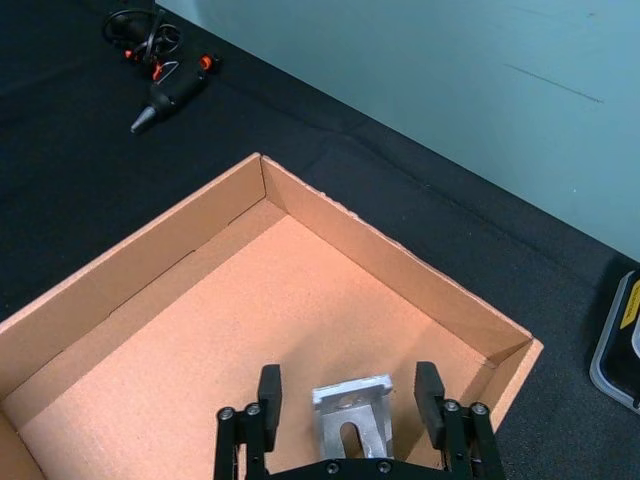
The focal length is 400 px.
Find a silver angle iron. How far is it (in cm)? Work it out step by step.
Location: (350, 425)
Opposite edges: (315, 419), (390, 415)
Size in pixels = sqrt((390 - 315)^2 + (419 - 415)^2) = 75 px
Physical size ≈ 3.5 cm
Depth = focal length * physical size / size in pixels = 400 * 3.5 / 75 = 18.7 cm
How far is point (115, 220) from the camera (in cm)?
27.7
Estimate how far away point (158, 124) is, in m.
0.34
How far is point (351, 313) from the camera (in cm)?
23.8
